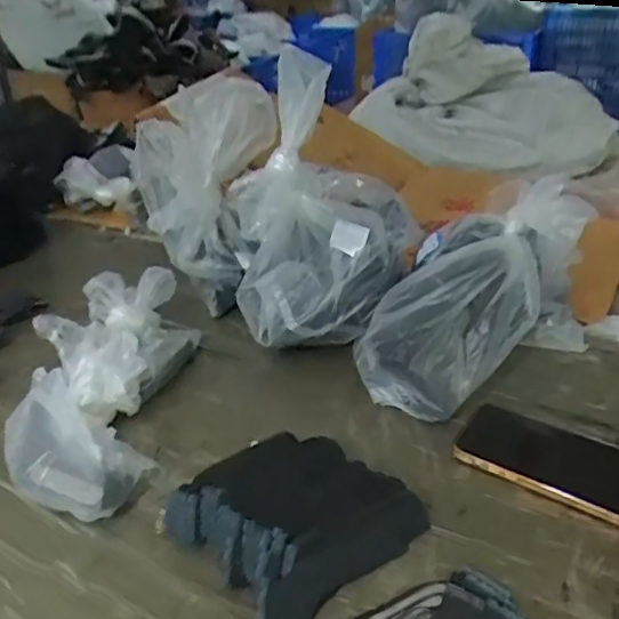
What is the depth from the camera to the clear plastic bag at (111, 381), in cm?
61.1
